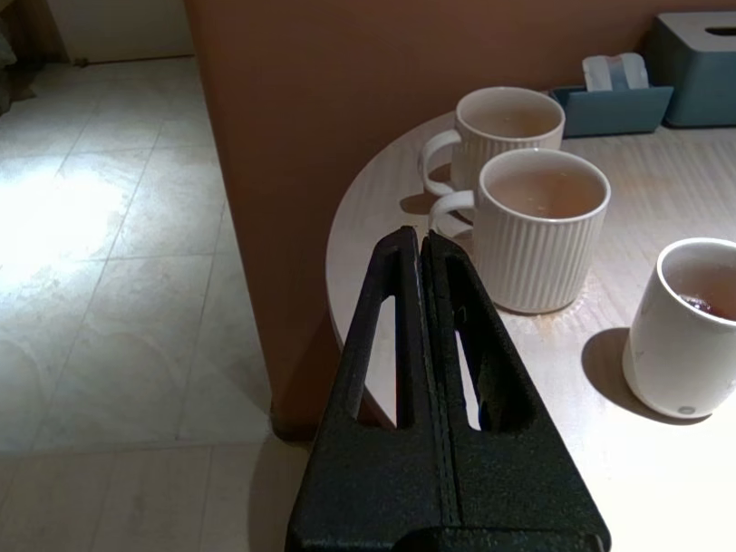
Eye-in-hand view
Question: How far is the spot at (128, 236) located from the cup at (704, 324)?
Answer: about 1640 millimeters

Question: How far into the scene is the cup at (704, 324), counting from the camera?
Answer: about 326 millimeters

Question: What's the range from the camera to the spot at (62, 377)?
Answer: about 1335 millimeters

